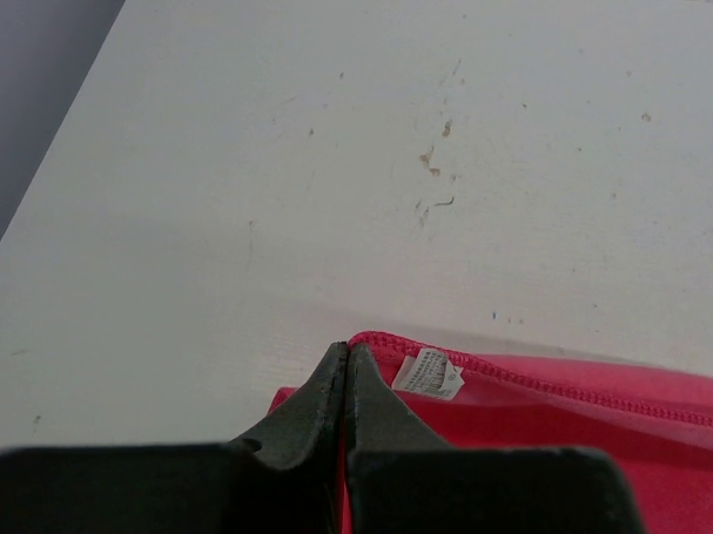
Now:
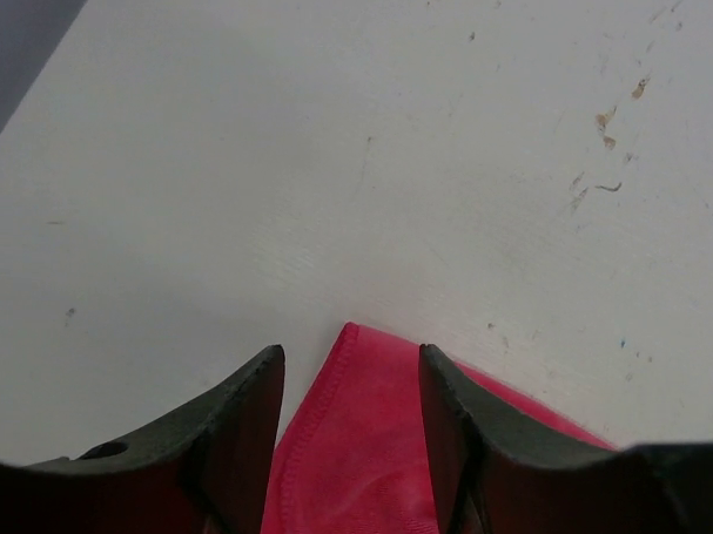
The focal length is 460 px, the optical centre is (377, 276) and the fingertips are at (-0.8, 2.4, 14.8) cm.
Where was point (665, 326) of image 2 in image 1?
[525, 292]
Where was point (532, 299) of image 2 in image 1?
[408, 303]
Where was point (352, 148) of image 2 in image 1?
[238, 233]
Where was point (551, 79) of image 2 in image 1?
[378, 142]
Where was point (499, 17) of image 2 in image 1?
[329, 113]
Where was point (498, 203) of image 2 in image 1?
[361, 239]
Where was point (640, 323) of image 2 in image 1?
[503, 295]
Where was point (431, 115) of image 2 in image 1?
[294, 193]
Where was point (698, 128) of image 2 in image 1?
[500, 143]
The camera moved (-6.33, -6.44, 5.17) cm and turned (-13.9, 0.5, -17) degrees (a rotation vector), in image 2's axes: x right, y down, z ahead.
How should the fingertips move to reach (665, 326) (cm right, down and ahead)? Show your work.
In image 1: (525, 292)
Lens distortion: small
With the camera's turn undone = (525, 292) rotated by (13.9, -0.5, 17) degrees = (527, 224)
Parallax in x = 527 − 665 = -138 px
Pixels from centre = 527 − 377 = 150 px
Depth = (focal length × move right − pixels from centre × move ahead) / parallax = (460 × (-6.33) − 150 × 5.17) / (-138) = (-2911.8 − 775.5) / (-138) = -3687.3 / (-138) = 26.7 cm
Right of the camera ≈ 16.9 cm
Down from the camera ≈ 3.0 cm
Offset = (right, down, depth) − fingertips = (16.9, 3.0, 26.7) − (-0.8, 2.4, 14.8) = (17.7, 0.6, 11.9) cm
Between the fingers? no
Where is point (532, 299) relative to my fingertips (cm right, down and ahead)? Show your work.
In image 1: (408, 303)
Lens distortion: small
With the camera's turn undone = (408, 303) rotated by (13.9, -0.5, 17) degrees = (412, 200)
Parallax in x = 412 − 532 = -120 px
Pixels from centre = 412 − 377 = 35 px
Depth = (focal length × move right − pixels from centre × move ahead) / parallax = (460 × (-6.33) − 35 × 5.17) / (-120) = (-2911.8 − 180.95) / (-120) = -3092.75 / (-120) = 25.8 cm
Right of the camera = (x − centre x) × depth / focal length = (532 − 377) × 25.8 / 460 = 8.7 cm
Down from the camera = (y − centre y) × depth / focal length = (299 − 276) × 25.8 / 460 = 1.3 cm
Offset = (right, down, depth) − fingertips = (8.7, 1.3, 25.8) − (-0.8, 2.4, 14.8) = (9.5, -1.1, 11.0) cm
Between the fingers? no
